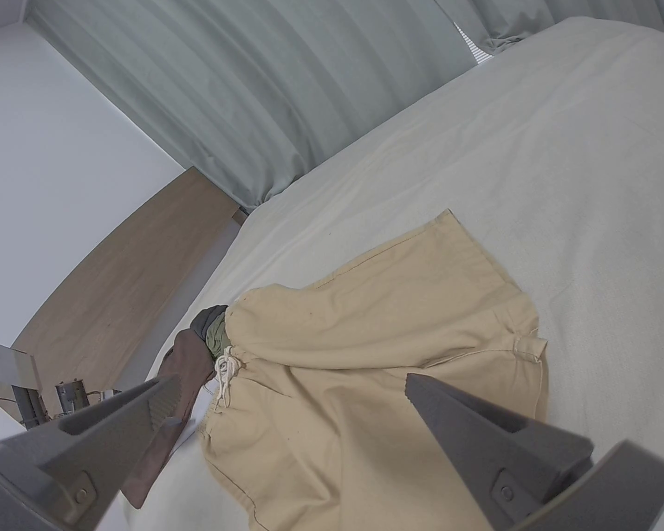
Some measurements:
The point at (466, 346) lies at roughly 6.9 in from the camera.
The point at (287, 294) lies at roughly 15.6 in from the camera.
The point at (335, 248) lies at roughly 19.3 in from the camera.
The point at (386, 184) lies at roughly 20.9 in from the camera.
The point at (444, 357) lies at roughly 7.4 in from the camera.
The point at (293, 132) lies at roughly 42.0 in from the camera.
